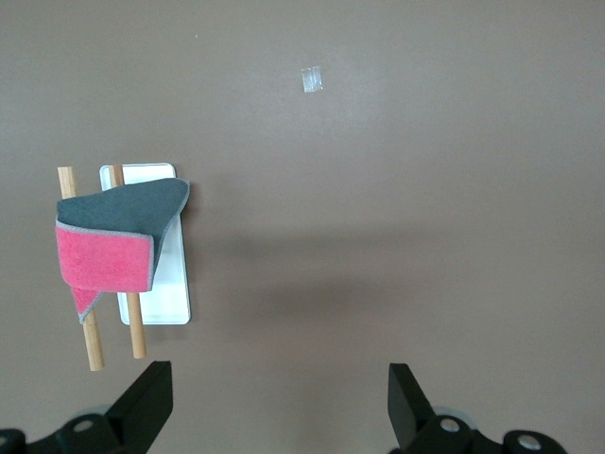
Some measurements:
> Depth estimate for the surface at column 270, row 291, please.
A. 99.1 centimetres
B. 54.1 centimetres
B.
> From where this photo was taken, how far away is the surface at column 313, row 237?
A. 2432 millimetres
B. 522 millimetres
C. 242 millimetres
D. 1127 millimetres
B.
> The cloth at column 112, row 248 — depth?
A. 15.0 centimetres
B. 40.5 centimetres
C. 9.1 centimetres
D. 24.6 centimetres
B.
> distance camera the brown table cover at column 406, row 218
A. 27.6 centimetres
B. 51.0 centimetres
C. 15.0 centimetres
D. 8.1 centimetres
B.
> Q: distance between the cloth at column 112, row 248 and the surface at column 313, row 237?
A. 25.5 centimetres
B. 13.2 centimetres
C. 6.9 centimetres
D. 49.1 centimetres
A.
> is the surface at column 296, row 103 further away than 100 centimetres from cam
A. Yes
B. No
B.
